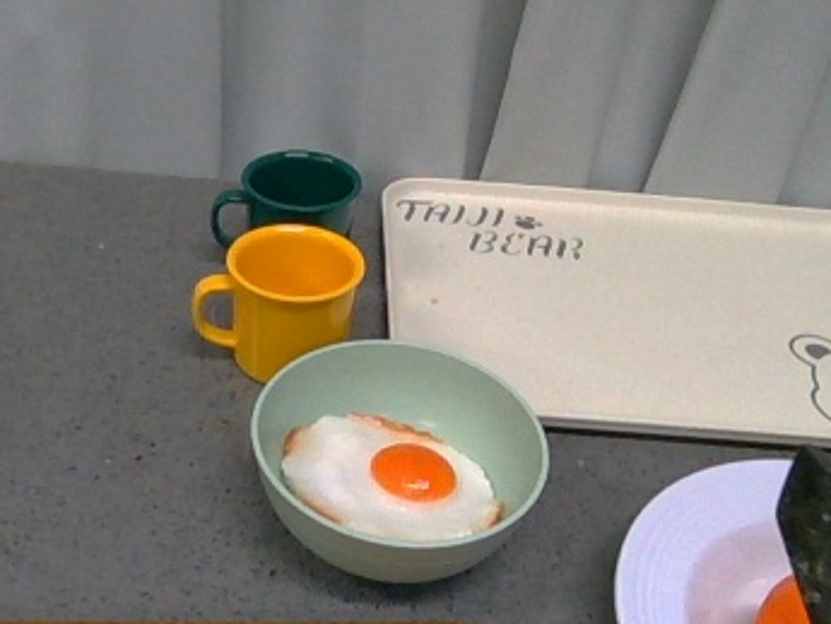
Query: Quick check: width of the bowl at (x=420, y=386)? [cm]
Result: About 13.2cm, judging by the image.
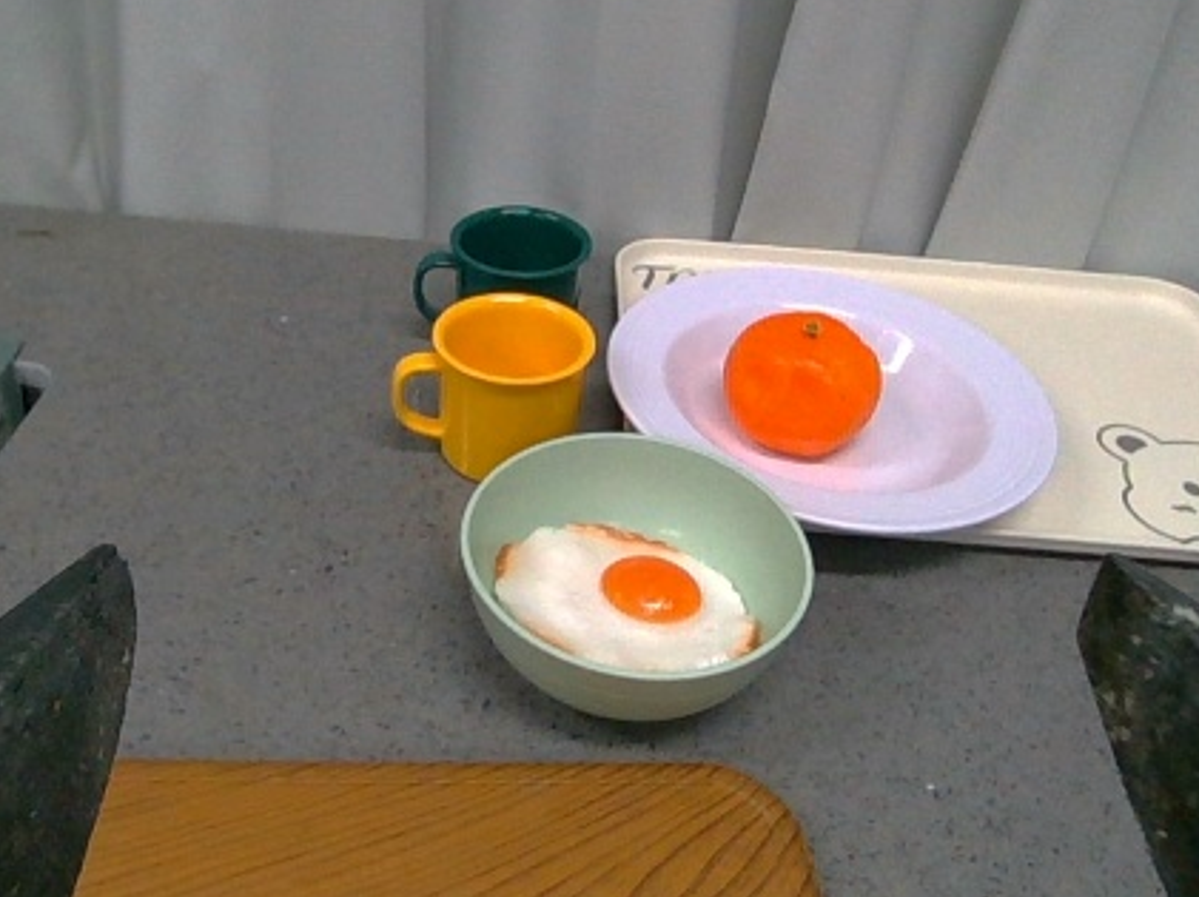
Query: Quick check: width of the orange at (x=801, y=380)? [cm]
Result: About 7.6cm, judging by the image.
